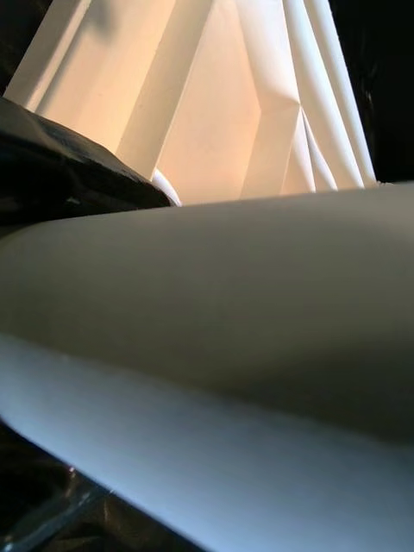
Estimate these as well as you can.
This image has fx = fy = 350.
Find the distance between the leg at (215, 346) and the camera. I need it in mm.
47 mm
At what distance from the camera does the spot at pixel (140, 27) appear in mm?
154 mm
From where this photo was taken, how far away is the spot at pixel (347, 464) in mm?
39 mm
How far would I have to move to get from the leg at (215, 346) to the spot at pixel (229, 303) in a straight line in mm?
6 mm
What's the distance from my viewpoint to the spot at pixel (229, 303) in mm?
49 mm
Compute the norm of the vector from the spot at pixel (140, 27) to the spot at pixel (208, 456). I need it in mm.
175 mm
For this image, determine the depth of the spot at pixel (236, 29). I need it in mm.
226 mm
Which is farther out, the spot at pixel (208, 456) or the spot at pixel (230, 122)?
the spot at pixel (230, 122)
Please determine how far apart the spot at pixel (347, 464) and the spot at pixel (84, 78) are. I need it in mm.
147 mm
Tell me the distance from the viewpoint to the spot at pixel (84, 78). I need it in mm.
131 mm
